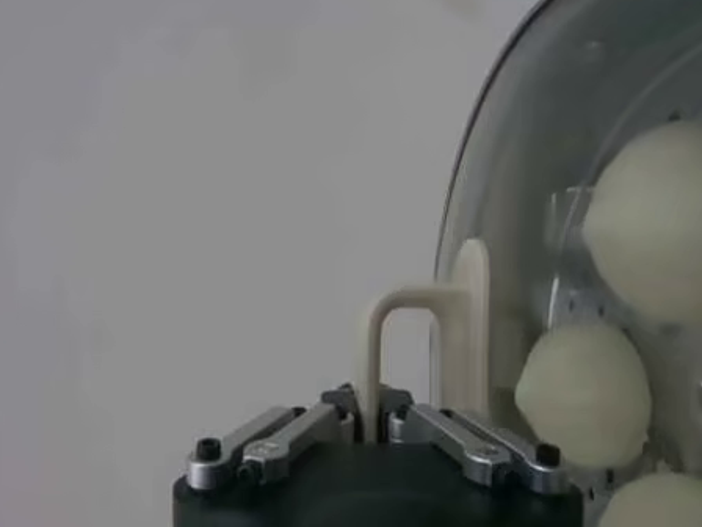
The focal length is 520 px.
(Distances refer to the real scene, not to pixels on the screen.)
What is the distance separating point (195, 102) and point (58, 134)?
13.0 centimetres

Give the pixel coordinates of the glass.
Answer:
(577,104)

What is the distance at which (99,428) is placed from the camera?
1.594 feet

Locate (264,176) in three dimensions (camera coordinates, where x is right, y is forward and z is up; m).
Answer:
(-0.083, 0.494, 0.083)

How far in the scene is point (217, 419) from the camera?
1.619ft

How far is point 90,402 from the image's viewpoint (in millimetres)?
485

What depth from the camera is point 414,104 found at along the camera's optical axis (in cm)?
50.5

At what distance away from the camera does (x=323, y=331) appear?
0.50 meters

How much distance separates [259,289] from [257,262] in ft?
0.08

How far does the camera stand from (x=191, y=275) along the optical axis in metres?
0.49

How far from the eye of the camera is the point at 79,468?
19.08 inches

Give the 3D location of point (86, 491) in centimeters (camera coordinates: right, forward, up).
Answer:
(-25.3, 48.6, -21.8)

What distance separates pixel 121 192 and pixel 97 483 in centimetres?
27.9

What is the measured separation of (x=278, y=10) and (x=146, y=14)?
0.12 metres

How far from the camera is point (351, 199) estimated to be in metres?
0.50
